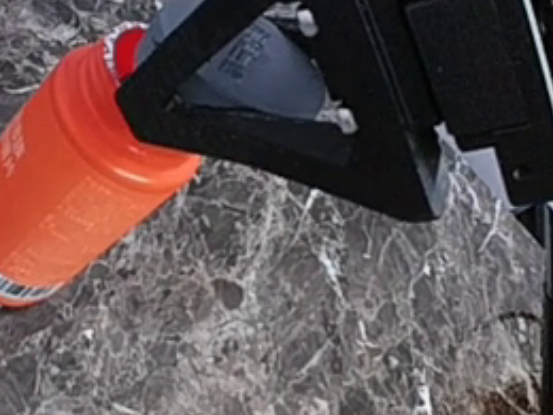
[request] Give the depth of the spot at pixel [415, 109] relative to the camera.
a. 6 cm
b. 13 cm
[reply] b
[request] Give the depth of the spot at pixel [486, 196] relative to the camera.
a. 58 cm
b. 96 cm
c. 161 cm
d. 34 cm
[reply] a
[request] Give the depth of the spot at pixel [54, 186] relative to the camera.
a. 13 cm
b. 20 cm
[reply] b
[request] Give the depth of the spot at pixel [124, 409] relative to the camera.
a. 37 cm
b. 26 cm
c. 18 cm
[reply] b
